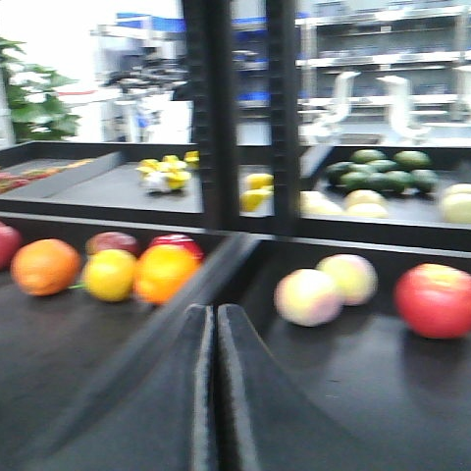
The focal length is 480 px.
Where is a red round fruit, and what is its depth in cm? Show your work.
Pixel: (439, 298)
Edge pixels: (440, 265), (440, 338)
Apparent size = 338 - 265 = 73 px
Real size: about 9.1 cm
Depth = focal length * real size / apparent size = 480 * 9.1 / 73 = 59.8 cm
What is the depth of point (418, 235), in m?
0.81
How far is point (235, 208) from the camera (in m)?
0.89
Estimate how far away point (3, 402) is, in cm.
55.1
